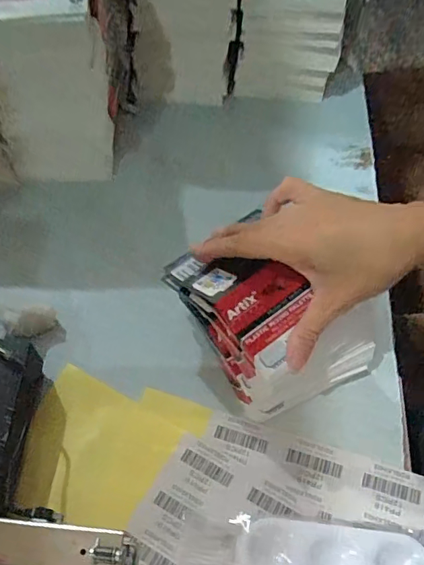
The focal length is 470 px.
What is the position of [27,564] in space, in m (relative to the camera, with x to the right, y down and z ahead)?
(-0.095, 0.145, 0.209)

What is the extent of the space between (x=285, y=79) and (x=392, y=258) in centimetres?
34.6

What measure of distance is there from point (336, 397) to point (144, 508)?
0.599ft

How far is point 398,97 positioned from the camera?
0.855 m

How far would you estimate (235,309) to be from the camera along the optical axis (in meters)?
0.338

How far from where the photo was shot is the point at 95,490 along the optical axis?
1.076 feet

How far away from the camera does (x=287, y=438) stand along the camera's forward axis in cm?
36.6

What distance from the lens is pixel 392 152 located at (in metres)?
0.944

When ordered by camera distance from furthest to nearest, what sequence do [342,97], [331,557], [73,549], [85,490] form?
[342,97] > [85,490] > [331,557] > [73,549]

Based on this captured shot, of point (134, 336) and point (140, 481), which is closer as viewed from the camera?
point (140, 481)

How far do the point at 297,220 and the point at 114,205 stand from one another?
0.796ft

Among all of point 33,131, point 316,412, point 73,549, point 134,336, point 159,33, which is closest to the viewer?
point 73,549

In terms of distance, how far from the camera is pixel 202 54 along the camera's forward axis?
57.1 centimetres

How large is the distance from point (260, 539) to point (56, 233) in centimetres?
35.2

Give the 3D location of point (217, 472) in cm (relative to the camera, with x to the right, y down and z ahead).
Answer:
(0.5, 15.1, 34.7)

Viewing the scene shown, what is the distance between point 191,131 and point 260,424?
339mm

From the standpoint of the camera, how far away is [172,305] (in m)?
0.424

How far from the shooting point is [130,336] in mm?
418

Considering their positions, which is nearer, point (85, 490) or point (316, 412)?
point (85, 490)

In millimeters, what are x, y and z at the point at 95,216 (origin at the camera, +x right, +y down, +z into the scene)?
(-122, -60, 502)

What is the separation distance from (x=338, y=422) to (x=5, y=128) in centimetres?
40.9

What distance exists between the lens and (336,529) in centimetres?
29.2

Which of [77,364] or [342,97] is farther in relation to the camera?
[342,97]
